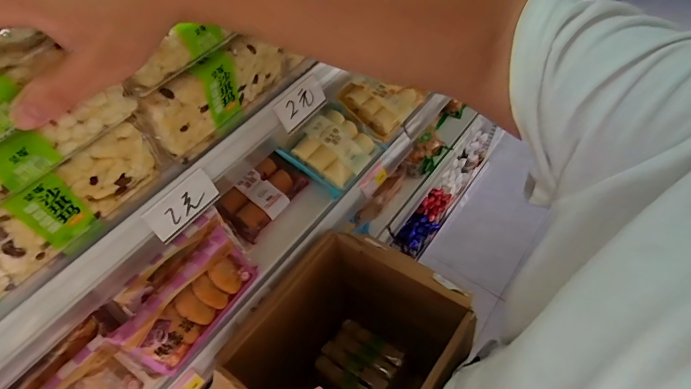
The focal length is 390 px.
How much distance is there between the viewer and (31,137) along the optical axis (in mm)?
226

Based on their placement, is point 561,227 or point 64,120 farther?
point 561,227

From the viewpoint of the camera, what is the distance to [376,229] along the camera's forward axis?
114.5cm

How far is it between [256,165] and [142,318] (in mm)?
295

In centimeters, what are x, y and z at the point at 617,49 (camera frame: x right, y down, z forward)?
(16.6, -9.0, 24.6)

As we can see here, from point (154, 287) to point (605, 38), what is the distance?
548mm

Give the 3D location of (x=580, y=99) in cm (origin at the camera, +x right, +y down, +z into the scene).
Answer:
(15.1, -6.1, 25.8)

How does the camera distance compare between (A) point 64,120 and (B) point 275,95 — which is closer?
(A) point 64,120

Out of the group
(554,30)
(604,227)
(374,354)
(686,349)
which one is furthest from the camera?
(374,354)

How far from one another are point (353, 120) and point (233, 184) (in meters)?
0.251

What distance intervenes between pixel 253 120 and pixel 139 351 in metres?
0.328

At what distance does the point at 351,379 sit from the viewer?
2.497 ft

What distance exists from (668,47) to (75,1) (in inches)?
13.38

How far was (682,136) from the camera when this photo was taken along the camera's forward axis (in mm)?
226

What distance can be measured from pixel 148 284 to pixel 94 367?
4.41 inches

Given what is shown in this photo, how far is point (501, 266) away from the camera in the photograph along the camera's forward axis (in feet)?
6.450

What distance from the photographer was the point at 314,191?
2.256ft

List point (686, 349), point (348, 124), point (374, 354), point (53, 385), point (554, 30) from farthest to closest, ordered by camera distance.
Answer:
point (374, 354) → point (348, 124) → point (53, 385) → point (554, 30) → point (686, 349)

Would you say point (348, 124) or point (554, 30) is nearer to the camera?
point (554, 30)

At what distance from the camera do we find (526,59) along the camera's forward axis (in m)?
0.268

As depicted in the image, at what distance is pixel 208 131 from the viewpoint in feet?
1.151

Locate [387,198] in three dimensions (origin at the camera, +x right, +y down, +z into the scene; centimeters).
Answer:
(12.0, 1.0, 114.1)

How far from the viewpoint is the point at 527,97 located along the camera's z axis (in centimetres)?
27.6
